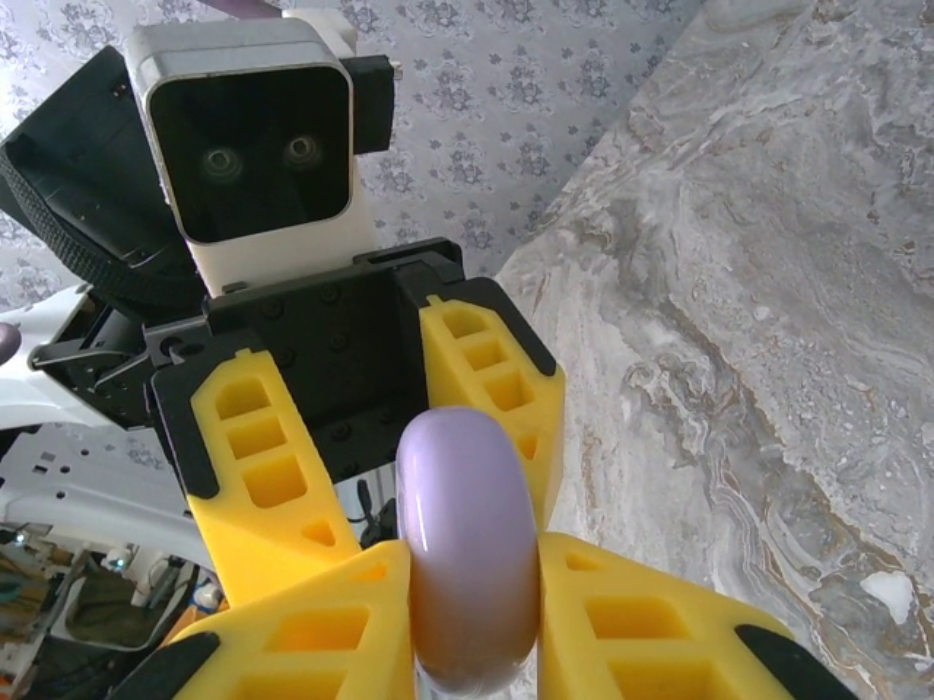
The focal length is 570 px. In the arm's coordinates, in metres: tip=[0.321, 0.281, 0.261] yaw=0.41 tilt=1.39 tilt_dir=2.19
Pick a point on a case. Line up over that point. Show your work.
Case: pixel (467, 554)
Going straight down, the gripper lands at: (475, 566)
Error right in the image ~ 0.009 m
Error up in the image ~ -0.006 m, after correcting for the viewing angle (in raw pixels, the point is above the landing spot)
Image right, in the arm's axes = (cos(yaw), sin(yaw)) = (cos(0.41), sin(0.41)) = (0.917, 0.399)
Image up, in the arm's axes = (-sin(yaw), cos(yaw)) = (-0.399, 0.917)
Move = error right * image right + error up * image up = 0.009 * (0.917, 0.399) + (-0.006) * (-0.399, 0.917) = (0.011, -0.002) m
New position = tip + move = (0.321, 0.281) + (0.011, -0.002) = (0.332, 0.279) m
Distance to move = sqrt(0.011**2 + (-0.002)**2) = 0.011 m
Lined up before moving (within 0.02 m)? 0.011 < 0.02, so yes
